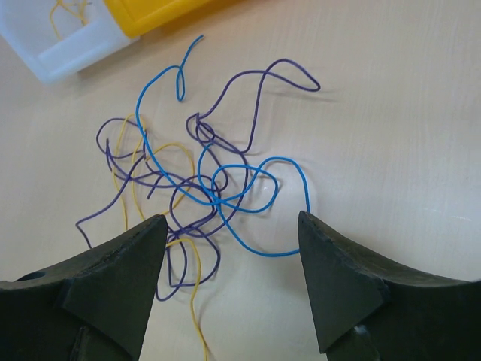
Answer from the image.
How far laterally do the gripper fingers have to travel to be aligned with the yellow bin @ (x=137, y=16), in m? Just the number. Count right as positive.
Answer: -0.081
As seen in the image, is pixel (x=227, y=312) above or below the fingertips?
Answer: below
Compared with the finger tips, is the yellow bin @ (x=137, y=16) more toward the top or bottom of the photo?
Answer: top
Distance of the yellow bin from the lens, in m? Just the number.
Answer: 0.247
